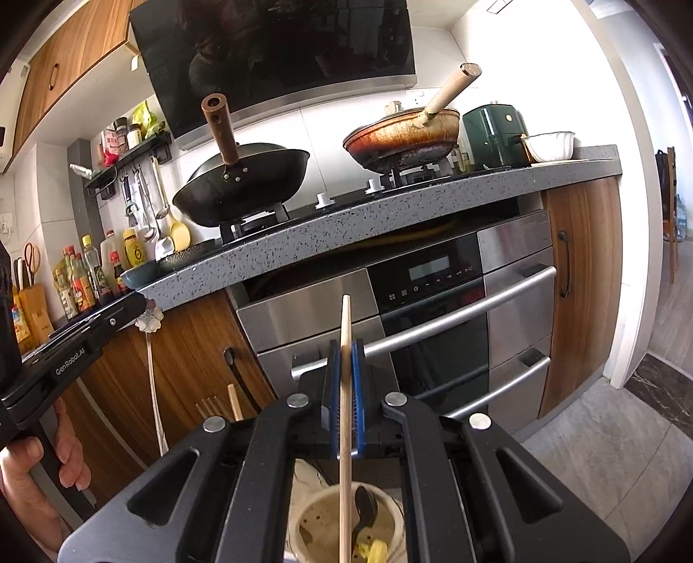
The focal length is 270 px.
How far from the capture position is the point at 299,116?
0.800 m

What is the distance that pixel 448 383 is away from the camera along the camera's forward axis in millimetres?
454

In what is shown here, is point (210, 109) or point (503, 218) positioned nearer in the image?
point (210, 109)

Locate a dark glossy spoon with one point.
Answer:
[366,511]

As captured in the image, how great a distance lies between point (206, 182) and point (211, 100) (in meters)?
0.229

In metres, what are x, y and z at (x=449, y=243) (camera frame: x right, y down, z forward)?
(0.164, -0.062, 0.386)

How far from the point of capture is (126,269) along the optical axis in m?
0.736

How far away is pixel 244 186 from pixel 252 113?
46.9 cm

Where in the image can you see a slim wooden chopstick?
(345,390)

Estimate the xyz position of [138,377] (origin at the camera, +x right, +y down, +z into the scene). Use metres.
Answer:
(-0.381, 0.174, 0.366)

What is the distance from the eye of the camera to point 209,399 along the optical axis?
395mm

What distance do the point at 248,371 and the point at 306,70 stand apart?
2.886 ft

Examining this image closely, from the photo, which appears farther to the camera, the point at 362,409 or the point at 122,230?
the point at 122,230

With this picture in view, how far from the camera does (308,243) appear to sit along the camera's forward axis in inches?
12.90

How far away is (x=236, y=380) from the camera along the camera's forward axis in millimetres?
392

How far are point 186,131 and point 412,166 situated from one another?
0.745 m

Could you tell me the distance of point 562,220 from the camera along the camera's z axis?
1.332 ft

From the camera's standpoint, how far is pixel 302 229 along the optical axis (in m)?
0.323

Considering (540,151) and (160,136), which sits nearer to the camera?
(540,151)

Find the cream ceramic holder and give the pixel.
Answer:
[312,516]
